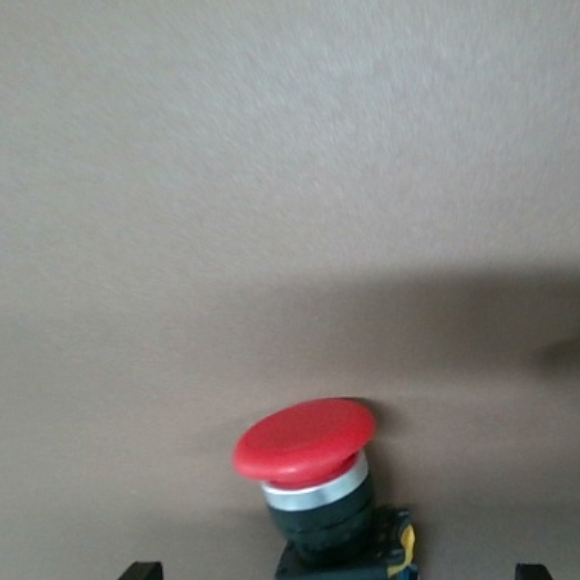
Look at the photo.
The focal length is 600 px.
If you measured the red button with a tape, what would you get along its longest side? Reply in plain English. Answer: The object referred to as the red button is roughly 0.039 m long.
